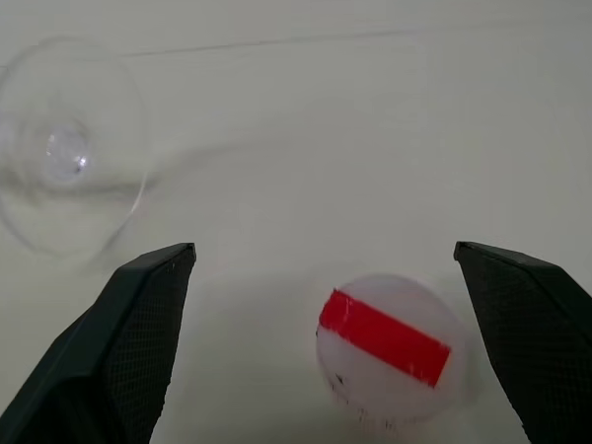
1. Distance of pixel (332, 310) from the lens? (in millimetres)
100 millimeters
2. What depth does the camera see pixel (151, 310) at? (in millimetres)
71 millimeters
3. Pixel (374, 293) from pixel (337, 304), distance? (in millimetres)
10 millimeters
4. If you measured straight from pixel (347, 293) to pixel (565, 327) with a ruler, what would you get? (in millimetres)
49 millimeters
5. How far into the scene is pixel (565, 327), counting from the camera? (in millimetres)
65 millimeters
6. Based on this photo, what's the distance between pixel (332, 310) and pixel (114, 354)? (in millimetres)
55 millimeters
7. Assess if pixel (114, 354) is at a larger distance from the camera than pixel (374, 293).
nope
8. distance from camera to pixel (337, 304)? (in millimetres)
101 millimeters
